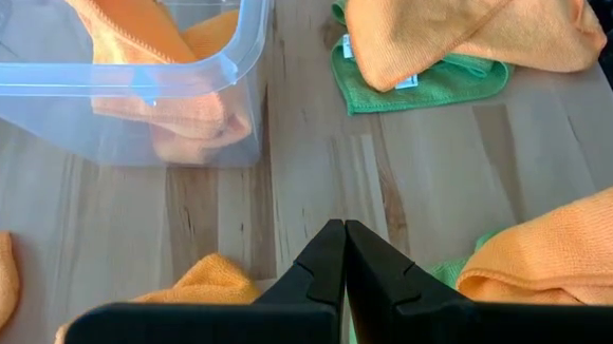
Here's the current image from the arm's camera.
- I'm trying to figure out how much farther back pixel 605,169 is than pixel 210,67. Any idea (centimeters)?
- About 13.1 centimeters.
- What depth does the camera see pixel 273,58 at (centimeters)?
- Maybe 32.3 centimeters.
- Does pixel 489,93 lie beyond 10 centimeters of the camera?
- yes
